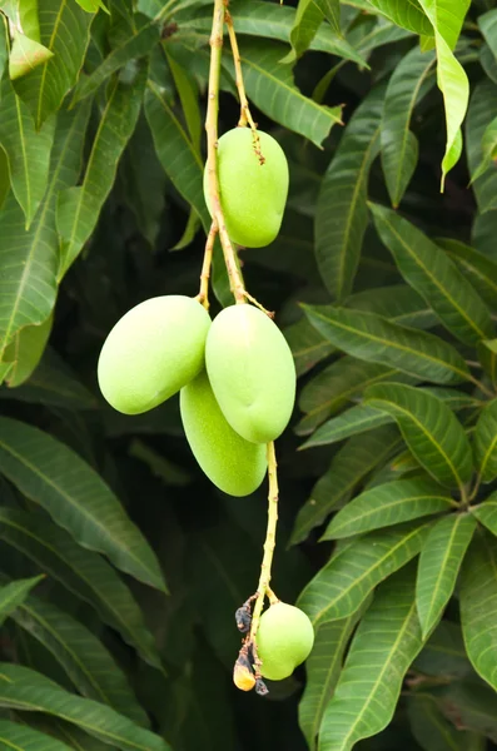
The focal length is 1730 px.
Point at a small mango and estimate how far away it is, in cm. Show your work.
Location: (251, 372)
Opposite edges: (234, 306), (267, 442)
Apparent size = √((267 − 234)² + (442 − 306)²) = 140 px
Physical size ≈ 9.8 cm
Distance from the camera = focal length × physical size ÷ apparent size = 1730 × 9.8 ÷ 140 = 121.1 cm
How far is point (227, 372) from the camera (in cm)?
120.2
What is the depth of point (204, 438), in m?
1.270
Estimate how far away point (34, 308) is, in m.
1.793
